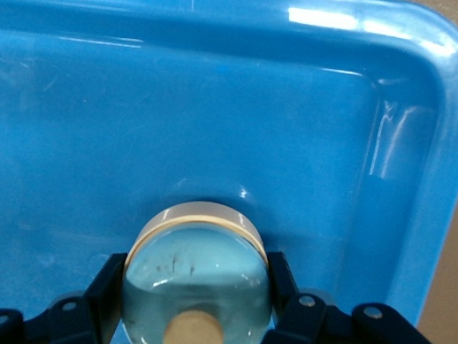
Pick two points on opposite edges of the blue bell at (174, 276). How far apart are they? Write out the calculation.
Physical size ≈ 5.4 cm
Edge pixels: (123, 276), (268, 276)
Size in the image = 268 − 123 = 145 px
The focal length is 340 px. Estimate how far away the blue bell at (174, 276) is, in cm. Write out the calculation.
Distance = focal length × physical size / size in the image = 340 × 5.4 / 145 = 12.7 cm
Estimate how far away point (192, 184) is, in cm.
15.5
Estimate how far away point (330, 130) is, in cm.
14.4
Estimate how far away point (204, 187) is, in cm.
15.5
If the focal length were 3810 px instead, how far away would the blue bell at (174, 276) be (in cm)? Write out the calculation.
Distance = focal length × physical size / size in the image = 3810 × 5.4 / 145 = 141.9 cm
